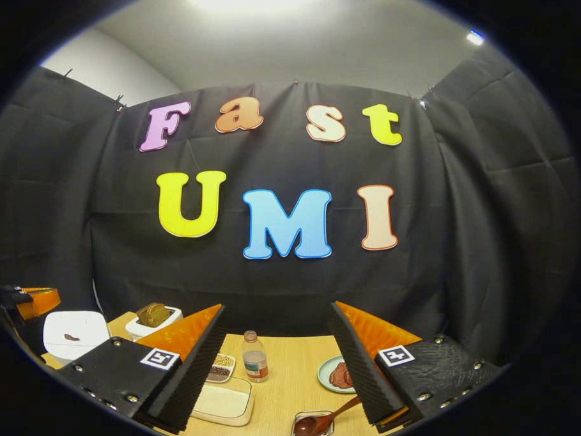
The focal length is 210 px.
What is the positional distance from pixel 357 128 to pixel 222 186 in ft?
2.296

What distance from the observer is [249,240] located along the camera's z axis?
2.578ft

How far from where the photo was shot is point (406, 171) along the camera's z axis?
841 millimetres

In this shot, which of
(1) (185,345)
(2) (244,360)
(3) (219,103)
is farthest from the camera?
(3) (219,103)

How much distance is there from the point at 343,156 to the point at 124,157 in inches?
41.63

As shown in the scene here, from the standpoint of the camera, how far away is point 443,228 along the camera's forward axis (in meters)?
0.770

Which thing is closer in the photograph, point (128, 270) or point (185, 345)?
point (185, 345)

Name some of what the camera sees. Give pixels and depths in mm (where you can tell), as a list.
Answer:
- small bottle (254,357): 386 mm
- wooden table (281,382)
- chopstick holder (299,435)
- cooker (73,334)

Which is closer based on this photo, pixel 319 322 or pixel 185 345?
pixel 185 345

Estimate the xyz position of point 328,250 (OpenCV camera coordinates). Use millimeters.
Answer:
(150, 144, 794)

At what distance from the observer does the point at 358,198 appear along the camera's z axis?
82.3 centimetres

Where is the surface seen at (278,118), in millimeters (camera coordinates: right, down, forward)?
(-47, -525, 855)

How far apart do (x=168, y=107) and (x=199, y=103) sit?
0.572ft

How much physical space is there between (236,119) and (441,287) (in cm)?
131.8

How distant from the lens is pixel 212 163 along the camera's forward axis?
0.805 metres

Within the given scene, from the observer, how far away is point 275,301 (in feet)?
2.510

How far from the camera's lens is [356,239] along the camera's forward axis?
2.624 ft

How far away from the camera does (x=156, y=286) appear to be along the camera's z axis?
0.726 m
